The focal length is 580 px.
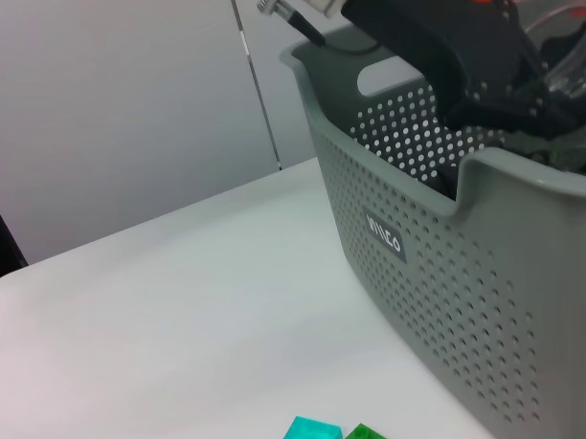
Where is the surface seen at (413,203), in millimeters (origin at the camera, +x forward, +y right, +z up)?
(296, 61, 8)

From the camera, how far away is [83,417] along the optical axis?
0.434 metres

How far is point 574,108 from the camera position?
34.1 centimetres

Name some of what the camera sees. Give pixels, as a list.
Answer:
- teal block (315,435)

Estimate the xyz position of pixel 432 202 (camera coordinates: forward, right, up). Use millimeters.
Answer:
(266, 64, 8)

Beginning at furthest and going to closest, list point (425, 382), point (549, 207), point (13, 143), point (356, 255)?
1. point (13, 143)
2. point (356, 255)
3. point (425, 382)
4. point (549, 207)

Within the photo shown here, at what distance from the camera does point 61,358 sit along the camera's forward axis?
50.5 centimetres

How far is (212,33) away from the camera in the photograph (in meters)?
0.734

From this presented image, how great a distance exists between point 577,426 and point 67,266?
0.557 metres

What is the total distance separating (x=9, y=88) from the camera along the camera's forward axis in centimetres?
71.4

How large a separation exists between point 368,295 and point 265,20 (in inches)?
16.72

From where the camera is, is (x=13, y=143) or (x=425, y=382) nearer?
(x=425, y=382)

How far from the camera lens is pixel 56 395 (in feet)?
1.521

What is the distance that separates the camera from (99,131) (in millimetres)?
759

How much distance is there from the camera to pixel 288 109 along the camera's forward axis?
2.640 ft

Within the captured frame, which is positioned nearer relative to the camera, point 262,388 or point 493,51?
point 493,51

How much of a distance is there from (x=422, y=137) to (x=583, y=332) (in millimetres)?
335

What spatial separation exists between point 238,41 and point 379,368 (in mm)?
496
